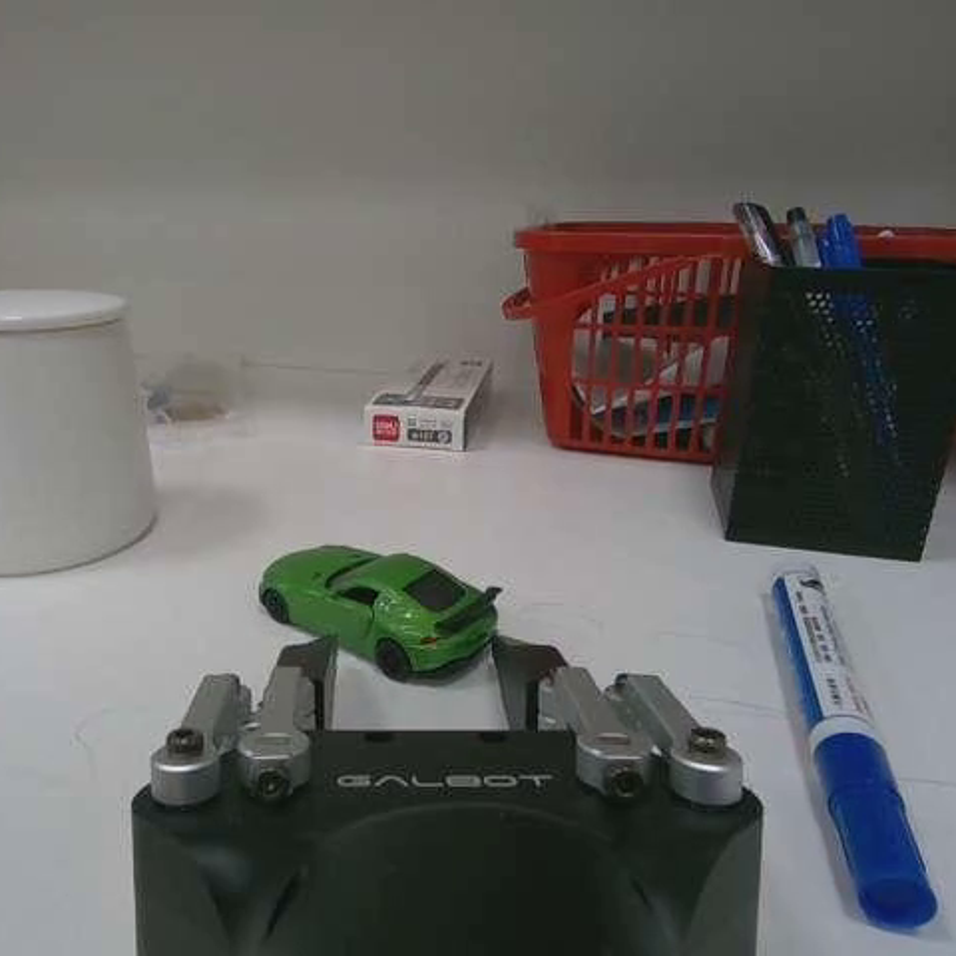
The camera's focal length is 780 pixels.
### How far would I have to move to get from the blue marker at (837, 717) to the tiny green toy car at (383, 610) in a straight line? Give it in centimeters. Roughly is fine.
The distance is about 12 cm.

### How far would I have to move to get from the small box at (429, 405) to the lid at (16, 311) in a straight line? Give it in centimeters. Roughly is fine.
The distance is about 23 cm.

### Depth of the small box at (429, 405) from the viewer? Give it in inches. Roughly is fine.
It's 17 in away.

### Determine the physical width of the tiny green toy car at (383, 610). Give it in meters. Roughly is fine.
About 0.04 m.

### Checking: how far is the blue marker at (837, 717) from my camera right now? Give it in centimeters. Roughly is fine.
Around 19 cm.

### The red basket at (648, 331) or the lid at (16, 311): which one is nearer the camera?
It looks like the lid is nearer.

